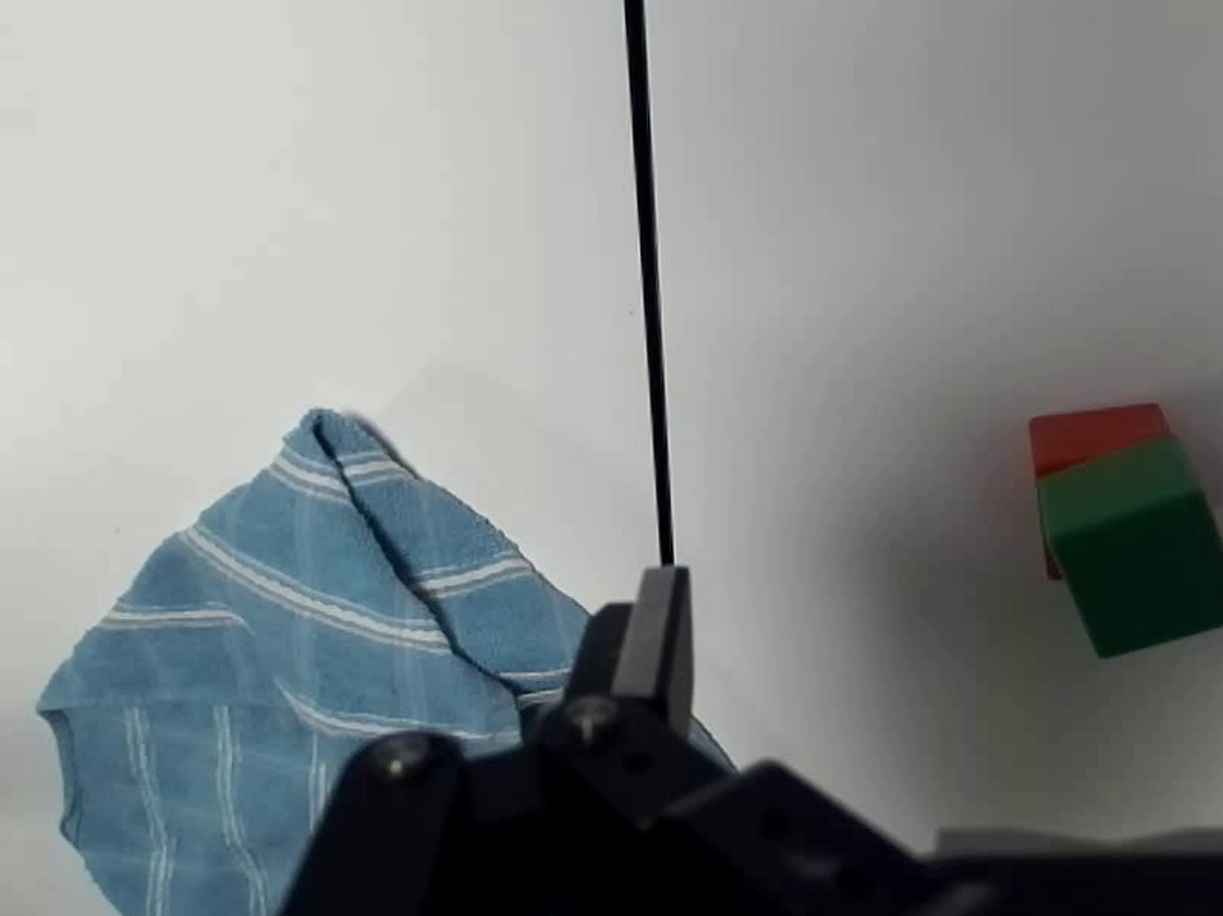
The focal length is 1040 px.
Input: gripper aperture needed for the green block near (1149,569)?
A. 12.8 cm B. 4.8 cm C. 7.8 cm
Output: B
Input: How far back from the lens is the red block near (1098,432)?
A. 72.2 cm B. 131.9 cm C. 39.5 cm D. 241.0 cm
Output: C
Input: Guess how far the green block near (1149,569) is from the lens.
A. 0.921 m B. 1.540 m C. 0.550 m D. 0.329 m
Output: D
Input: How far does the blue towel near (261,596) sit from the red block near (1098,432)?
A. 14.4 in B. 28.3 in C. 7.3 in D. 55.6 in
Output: A
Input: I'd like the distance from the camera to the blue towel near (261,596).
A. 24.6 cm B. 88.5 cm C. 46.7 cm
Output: C
